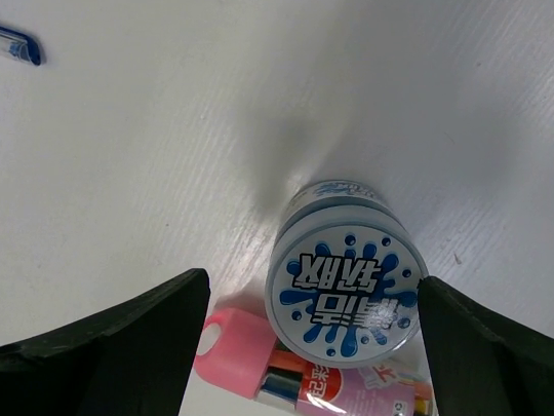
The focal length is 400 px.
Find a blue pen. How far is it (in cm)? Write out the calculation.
Location: (17, 45)
Opposite edges: (16, 58), (23, 34)
Size in the image = √((23 - 16)² + (58 - 34)²) = 25 px
True size ≈ 1.2 cm
Distance from the camera = focal length × true size / size in the image = 400 × 1.2 / 25 = 19.2 cm
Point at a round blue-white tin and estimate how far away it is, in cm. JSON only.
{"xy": [346, 271], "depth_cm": 15.1}
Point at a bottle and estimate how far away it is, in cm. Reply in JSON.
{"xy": [379, 405], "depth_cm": 20.7}
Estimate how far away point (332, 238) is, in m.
0.147
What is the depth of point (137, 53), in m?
0.194
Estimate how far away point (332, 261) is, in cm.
15.0
